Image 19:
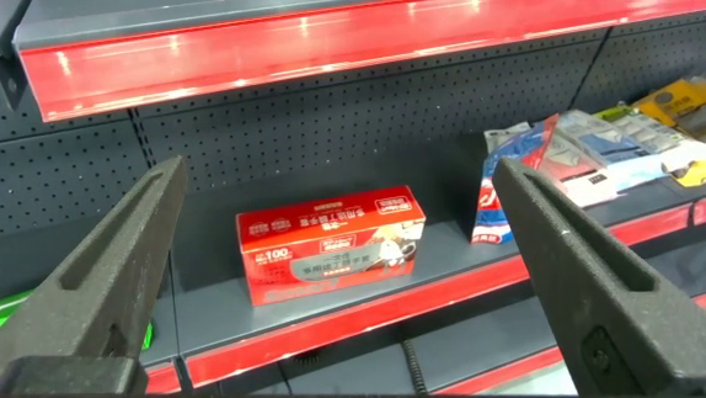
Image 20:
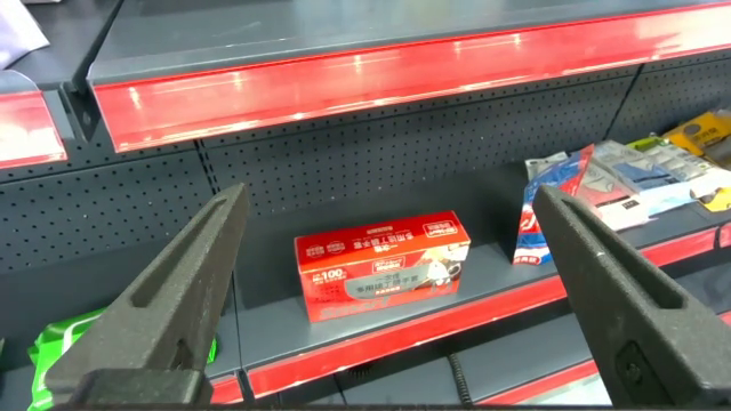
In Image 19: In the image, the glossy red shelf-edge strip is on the left.
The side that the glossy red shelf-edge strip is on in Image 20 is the left.
